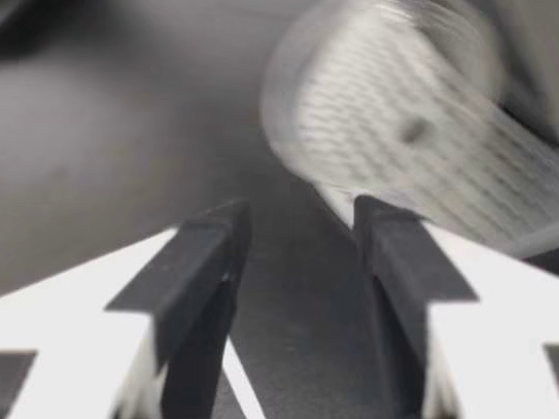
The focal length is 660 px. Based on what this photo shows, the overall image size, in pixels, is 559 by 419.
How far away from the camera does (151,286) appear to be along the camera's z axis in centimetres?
7.7

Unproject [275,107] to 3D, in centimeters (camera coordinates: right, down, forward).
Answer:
(-0.3, -6.5, 42.1)

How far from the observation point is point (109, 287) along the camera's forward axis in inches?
3.01

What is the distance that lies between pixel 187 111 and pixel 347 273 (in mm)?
177

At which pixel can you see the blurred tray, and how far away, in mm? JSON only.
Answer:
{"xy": [415, 136], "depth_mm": 326}

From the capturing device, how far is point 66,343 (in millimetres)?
65

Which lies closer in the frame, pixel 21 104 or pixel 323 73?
pixel 323 73

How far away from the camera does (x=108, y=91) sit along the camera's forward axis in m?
0.505

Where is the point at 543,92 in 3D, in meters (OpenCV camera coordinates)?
(0.101, -0.045, 0.252)

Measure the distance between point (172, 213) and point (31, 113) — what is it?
7.67 inches

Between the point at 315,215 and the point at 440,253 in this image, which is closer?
the point at 440,253

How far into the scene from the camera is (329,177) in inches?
13.26

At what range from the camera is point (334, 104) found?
35.4 centimetres

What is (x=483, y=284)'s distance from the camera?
0.074 m

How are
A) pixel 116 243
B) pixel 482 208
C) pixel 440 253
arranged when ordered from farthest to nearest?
pixel 116 243 > pixel 482 208 > pixel 440 253

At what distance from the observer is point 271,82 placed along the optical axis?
1.414 ft

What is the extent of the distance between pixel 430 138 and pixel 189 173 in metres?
0.173

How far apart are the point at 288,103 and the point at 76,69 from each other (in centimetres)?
21.3
